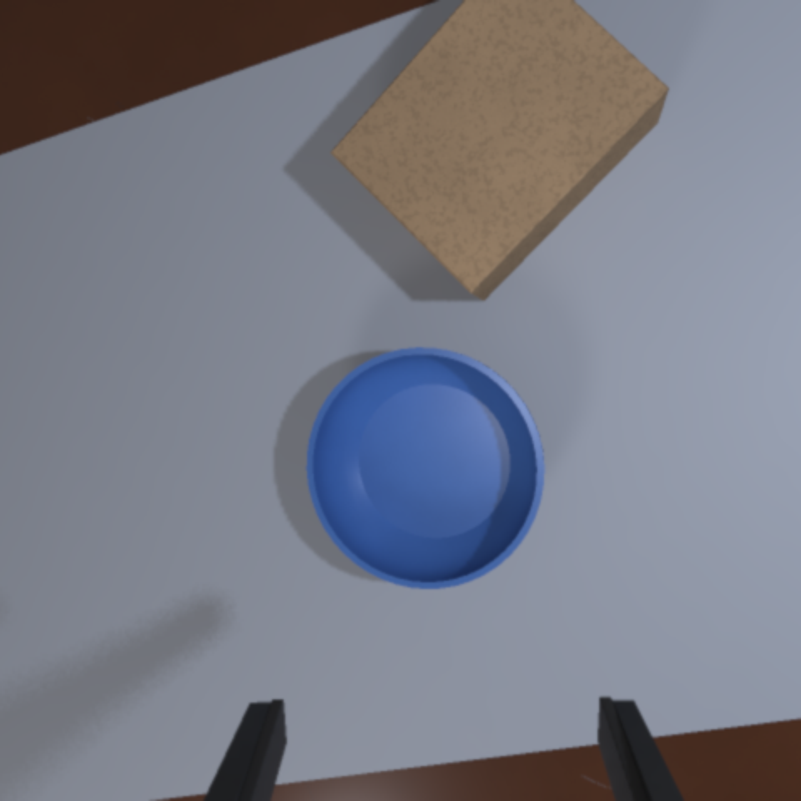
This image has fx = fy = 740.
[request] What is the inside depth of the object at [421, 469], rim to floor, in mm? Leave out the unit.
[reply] 24
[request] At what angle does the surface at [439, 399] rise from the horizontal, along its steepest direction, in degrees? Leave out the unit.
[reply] 0
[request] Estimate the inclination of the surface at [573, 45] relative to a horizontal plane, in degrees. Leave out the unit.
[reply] 0
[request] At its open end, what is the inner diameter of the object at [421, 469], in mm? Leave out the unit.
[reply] 96
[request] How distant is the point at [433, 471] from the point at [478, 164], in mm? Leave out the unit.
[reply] 133
